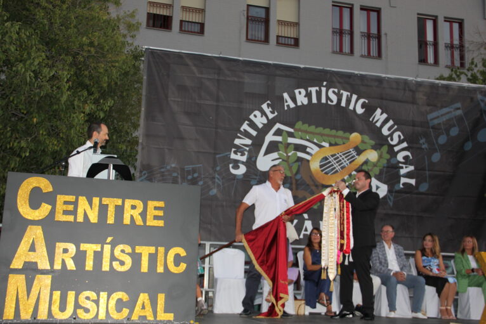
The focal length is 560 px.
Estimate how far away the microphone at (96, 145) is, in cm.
473.8
